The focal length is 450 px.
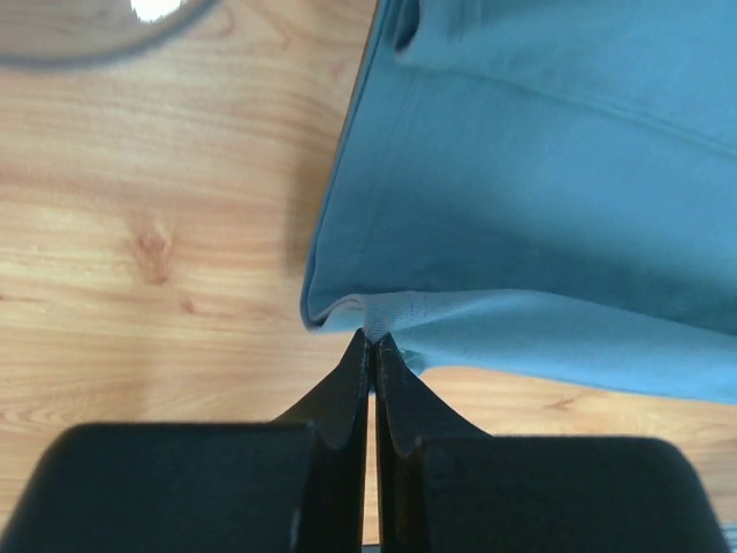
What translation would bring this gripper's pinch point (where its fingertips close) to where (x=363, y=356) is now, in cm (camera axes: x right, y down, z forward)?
(-0.2, -0.1, -3.2)

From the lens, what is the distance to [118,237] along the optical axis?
0.615ft

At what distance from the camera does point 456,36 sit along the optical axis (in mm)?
152

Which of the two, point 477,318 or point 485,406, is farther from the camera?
point 485,406

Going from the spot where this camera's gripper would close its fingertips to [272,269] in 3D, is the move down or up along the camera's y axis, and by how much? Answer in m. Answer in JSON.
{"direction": "up", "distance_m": 0.025}

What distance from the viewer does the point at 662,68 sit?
179mm

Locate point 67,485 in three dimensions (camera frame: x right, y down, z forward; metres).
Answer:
(-0.021, 0.014, 0.031)

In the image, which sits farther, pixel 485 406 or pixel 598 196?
pixel 485 406

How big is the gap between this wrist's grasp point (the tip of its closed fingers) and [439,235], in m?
0.081

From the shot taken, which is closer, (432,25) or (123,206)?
(432,25)

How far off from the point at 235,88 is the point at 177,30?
0.025m

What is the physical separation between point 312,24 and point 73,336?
179mm

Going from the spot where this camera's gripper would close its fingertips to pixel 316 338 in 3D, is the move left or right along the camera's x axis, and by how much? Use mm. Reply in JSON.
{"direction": "left", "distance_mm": 31}

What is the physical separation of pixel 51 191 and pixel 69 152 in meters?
0.019

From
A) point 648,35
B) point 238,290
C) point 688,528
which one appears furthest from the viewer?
point 238,290

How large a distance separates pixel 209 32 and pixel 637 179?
196 millimetres

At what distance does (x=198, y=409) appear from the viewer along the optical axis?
260mm

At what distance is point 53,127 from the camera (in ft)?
0.519

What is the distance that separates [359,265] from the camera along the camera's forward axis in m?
0.212

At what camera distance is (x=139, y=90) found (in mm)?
156

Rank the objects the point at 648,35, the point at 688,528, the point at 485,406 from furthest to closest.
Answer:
the point at 485,406 > the point at 648,35 > the point at 688,528

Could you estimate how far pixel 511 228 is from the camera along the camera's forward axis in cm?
21.8

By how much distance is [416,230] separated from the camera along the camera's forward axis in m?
0.208

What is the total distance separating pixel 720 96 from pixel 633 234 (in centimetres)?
7.0

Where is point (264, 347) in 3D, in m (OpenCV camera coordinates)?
(-0.060, 0.036, 0.239)

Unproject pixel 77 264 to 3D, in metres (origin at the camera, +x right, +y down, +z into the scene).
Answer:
(-0.129, -0.007, 0.191)

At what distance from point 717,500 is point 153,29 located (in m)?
0.669
